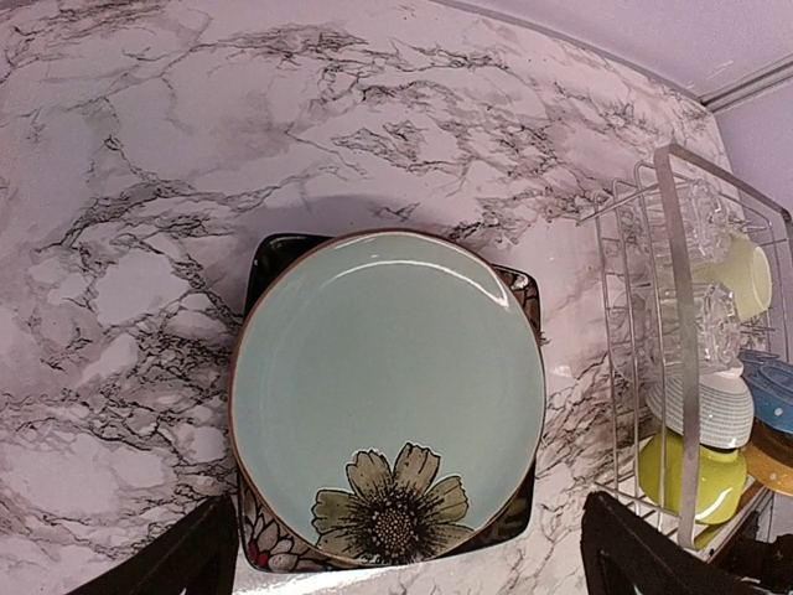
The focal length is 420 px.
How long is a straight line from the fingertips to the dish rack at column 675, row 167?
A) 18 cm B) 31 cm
B

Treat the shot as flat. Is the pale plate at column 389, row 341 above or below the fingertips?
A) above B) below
A

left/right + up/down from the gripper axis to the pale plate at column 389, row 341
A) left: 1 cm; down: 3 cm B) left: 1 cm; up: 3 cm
A

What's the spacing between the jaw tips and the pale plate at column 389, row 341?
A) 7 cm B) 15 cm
B

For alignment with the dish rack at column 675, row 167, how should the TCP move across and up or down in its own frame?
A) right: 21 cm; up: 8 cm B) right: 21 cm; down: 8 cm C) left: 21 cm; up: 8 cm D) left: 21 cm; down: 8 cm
A

